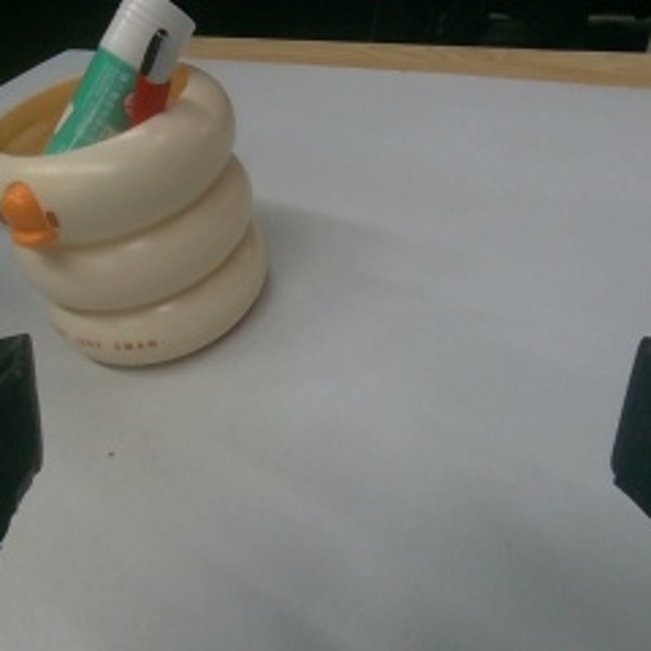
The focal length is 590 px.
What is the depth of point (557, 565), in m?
0.166
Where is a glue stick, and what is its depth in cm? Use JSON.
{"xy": [96, 117], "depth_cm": 20.0}
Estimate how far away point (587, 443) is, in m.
0.191
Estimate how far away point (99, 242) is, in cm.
20.7
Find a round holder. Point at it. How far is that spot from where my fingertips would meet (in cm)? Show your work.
Where the fingertips would meet: at (311, 359), depth ≈ 11.2 cm
Round holder: at (123, 212), depth ≈ 19.8 cm
Forward = object depth - fingertip depth = 19.8 - 11.2 = 8.6 cm
Right of the fingertips ≈ -5.6 cm
Down from the fingertips ≈ -4.4 cm
Total distance = sqrt(forward^2 + right^2 + down^2) = sqrt(8.6^2 + (-5.6)^2 + (-4.4)^2) = 11.2 cm
